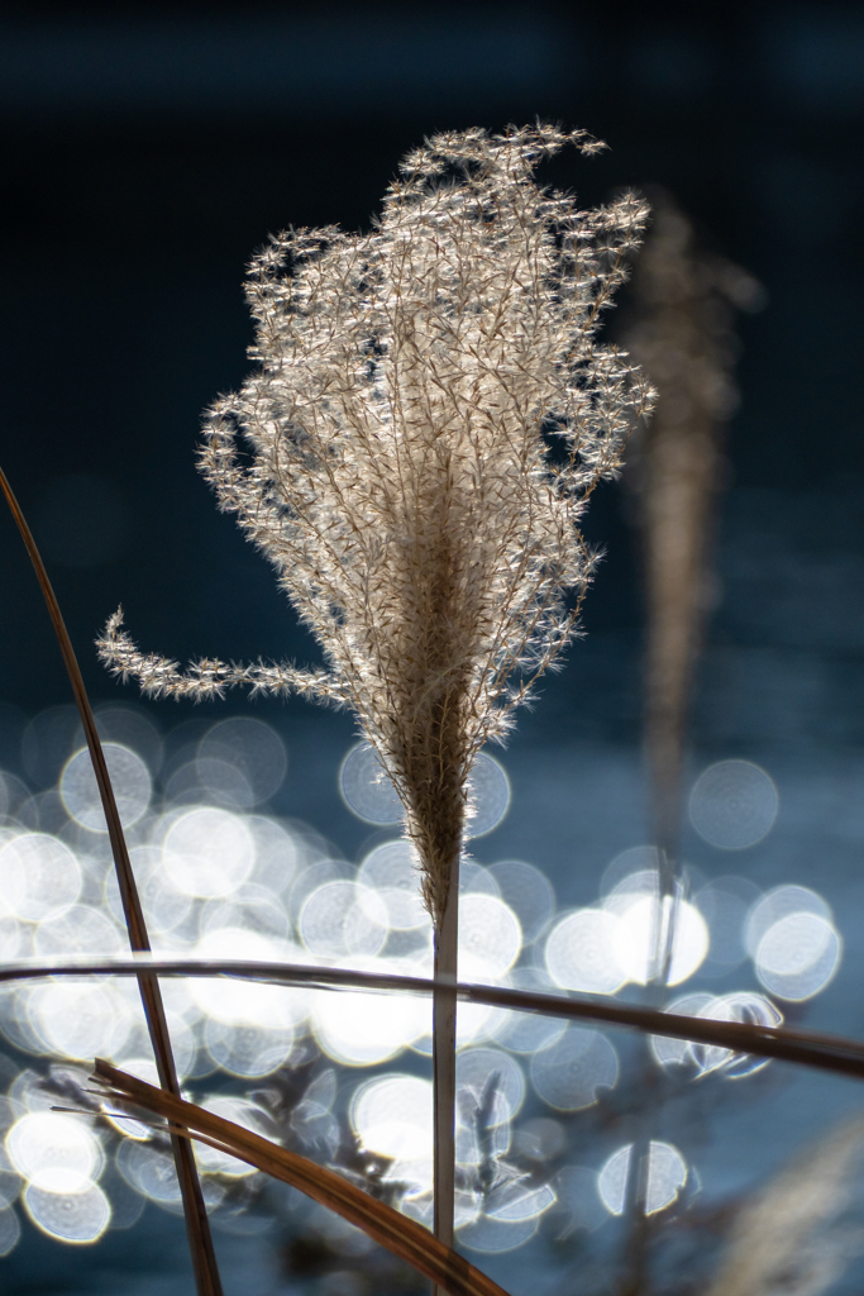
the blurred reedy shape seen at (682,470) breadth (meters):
0.04
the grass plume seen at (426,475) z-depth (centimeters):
27
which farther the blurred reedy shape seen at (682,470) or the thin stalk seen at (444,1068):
blurred reedy shape
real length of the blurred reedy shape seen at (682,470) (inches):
12
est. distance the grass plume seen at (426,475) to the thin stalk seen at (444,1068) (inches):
6
